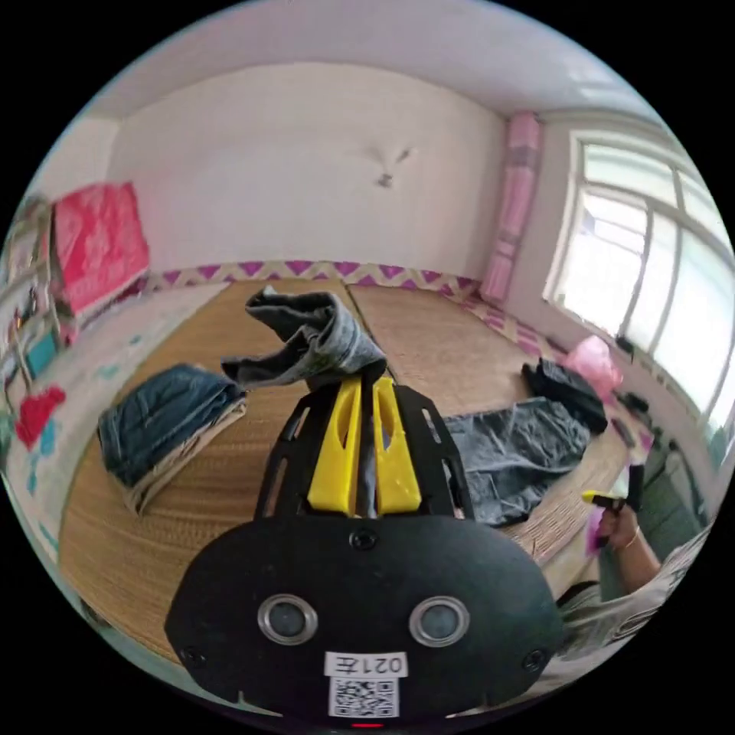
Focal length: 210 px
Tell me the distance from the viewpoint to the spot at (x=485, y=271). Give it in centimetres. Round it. 245 cm from the camera.
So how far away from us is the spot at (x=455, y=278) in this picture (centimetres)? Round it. About 245 cm.
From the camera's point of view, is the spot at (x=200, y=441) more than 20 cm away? yes
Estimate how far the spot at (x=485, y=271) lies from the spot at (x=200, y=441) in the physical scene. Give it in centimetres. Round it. Somewhere around 322 cm.
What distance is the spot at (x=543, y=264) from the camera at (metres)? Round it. Roughly 1.70 m from the viewpoint.
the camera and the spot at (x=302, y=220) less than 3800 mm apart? yes
